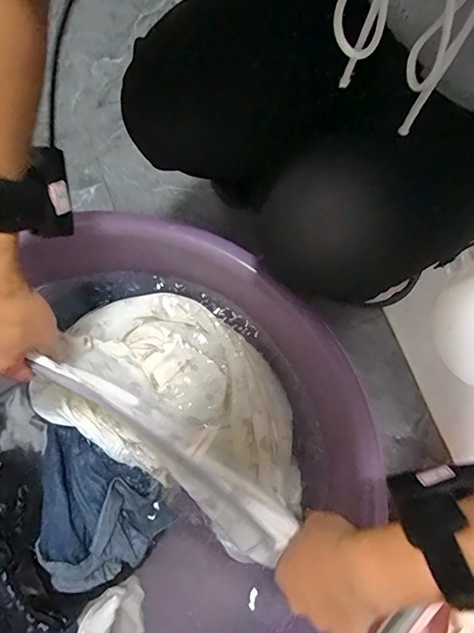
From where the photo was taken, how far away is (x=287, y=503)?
1.652 ft

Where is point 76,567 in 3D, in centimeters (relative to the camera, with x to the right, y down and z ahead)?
(-16.6, 25.9, 45.8)

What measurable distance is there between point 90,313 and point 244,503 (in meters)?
0.299

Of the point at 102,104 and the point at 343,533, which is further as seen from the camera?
the point at 102,104

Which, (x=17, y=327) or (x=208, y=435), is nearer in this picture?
(x=17, y=327)

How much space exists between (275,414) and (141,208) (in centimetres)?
38.6

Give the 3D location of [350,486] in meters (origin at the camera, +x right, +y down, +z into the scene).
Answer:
(0.114, 0.172, 0.447)

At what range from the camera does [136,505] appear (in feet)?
1.626

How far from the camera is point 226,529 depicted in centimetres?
46.6

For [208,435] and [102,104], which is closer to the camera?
[208,435]

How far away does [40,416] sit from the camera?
1.699 ft

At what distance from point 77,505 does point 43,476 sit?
5.3 centimetres

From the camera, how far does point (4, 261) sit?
0.310 m

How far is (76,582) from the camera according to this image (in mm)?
460

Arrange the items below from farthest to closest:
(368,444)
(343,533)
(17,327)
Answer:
(368,444), (17,327), (343,533)

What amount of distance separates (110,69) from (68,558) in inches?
28.45

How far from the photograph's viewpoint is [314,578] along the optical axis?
0.299 meters

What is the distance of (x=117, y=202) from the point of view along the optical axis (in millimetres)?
693

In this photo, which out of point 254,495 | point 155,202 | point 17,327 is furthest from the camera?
point 155,202

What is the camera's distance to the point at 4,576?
487mm

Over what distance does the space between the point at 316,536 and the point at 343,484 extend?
0.450 feet

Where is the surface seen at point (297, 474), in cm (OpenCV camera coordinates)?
(7.0, 18.2, 50.9)

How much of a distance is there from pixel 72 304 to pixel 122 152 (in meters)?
0.307
